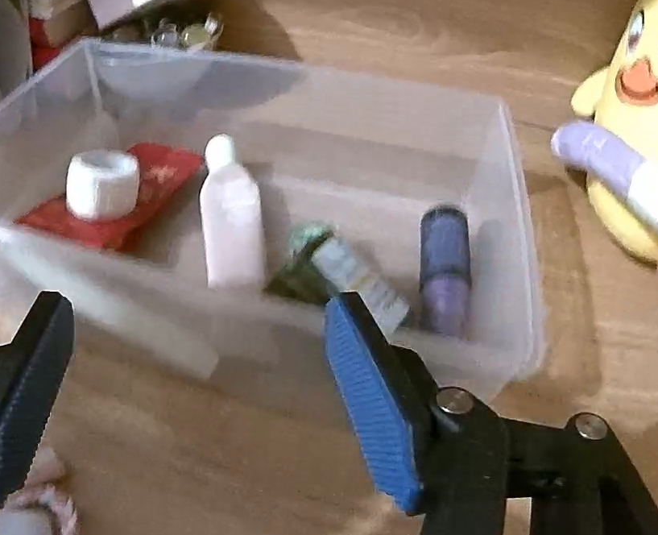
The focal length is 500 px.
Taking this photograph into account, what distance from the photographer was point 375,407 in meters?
0.09

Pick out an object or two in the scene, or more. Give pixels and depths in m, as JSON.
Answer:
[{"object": "purple bottle", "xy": [444, 269], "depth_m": 0.233}, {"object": "small dark green bottle", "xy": [324, 269], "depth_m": 0.188}, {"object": "red packet", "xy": [159, 184], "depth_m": 0.269}, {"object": "pale pink bottle", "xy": [229, 216], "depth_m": 0.253}]

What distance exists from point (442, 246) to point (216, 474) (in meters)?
0.14

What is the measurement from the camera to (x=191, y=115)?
11.30 inches

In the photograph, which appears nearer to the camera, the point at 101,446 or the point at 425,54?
the point at 101,446

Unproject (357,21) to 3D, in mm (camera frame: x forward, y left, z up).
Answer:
(346, -30, 183)

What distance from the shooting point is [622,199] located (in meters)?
0.23

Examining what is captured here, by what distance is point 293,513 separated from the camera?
0.18 metres

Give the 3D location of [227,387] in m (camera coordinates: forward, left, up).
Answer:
(0.206, 0.041, -0.052)

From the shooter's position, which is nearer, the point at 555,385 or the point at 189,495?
the point at 189,495

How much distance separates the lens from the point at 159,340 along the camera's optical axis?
187 mm

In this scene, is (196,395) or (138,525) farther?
(196,395)

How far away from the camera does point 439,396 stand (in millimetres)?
87

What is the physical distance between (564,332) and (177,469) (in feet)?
0.65

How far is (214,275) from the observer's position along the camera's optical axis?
228mm

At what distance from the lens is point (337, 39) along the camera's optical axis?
14.15 inches

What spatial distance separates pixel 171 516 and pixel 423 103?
0.23 metres

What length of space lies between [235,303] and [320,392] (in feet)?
0.19
